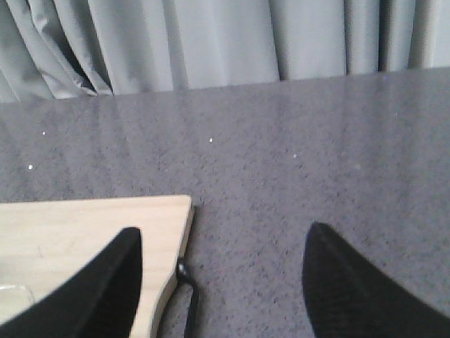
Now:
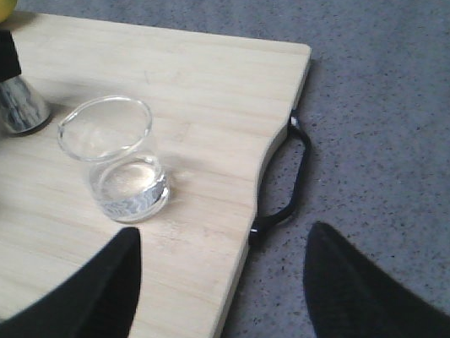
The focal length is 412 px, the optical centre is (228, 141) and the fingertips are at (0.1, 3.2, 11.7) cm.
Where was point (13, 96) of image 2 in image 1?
out of view
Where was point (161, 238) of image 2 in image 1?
out of view
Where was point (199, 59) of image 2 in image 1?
[91, 226]
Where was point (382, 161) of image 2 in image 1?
[261, 289]
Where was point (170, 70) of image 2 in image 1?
[64, 241]
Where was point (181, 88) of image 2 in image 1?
[74, 257]
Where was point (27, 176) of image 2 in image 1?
out of view
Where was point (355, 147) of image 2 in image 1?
[238, 280]
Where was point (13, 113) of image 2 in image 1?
out of view
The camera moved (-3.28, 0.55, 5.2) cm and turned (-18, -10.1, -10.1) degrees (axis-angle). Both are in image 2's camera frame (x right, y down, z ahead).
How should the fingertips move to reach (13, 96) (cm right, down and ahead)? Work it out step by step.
Same point in image 1: out of view, so can't triangulate
Depth ≈ 29.6 cm
Right of the camera ≈ -15.3 cm
Down from the camera ≈ -3.2 cm
Offset = (right, down, depth) − fingertips = (-15.3, -3.2, 29.6) − (0.1, 3.2, 11.7) = (-15.4, -6.4, 17.9) cm
Between the fingers? no
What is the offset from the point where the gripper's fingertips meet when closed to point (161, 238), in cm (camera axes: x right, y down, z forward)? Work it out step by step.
Same point in image 1: out of view, so can't triangulate
Depth ≈ 23.4 cm
Right of the camera = (x − centre x) × depth ÷ focal length = (161 − 228) × 23.4 ÷ 412 = -3.8 cm
Down from the camera = (y − centre y) × depth ÷ focal length = (238 − 141) × 23.4 ÷ 412 = 5.5 cm
Offset = (right, down, depth) − fingertips = (-3.8, 5.5, 23.4) − (0.1, 3.2, 11.7) = (-3.9, 2.3, 11.7) cm
Between the fingers? no
